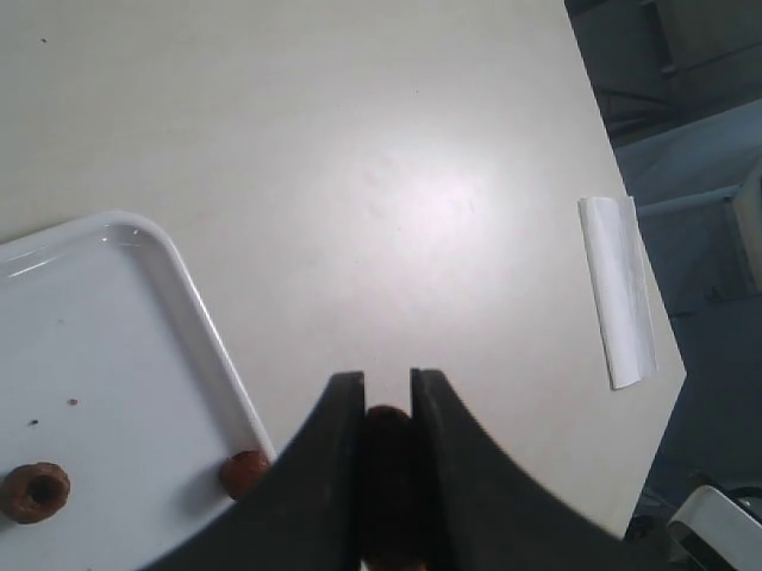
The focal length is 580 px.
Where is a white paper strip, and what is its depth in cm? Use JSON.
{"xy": [619, 292], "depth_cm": 75.8}
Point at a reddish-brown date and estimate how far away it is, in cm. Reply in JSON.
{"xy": [387, 424], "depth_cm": 11.3}
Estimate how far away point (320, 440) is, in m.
0.089
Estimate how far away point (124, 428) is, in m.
0.284
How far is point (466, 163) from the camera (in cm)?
56.3
